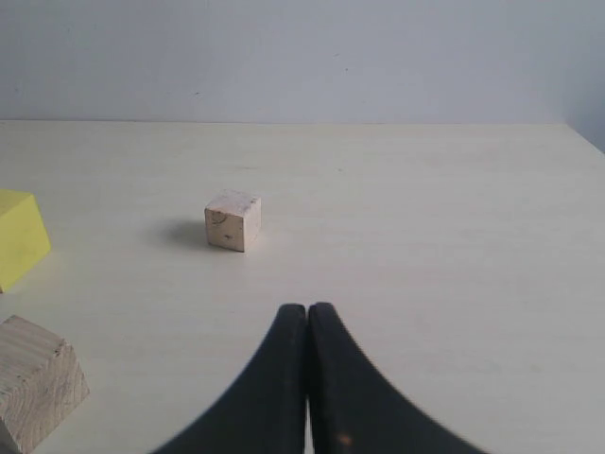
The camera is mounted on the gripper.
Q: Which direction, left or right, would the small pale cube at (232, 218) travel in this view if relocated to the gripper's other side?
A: right
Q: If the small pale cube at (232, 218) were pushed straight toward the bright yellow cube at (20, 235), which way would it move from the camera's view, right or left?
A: left
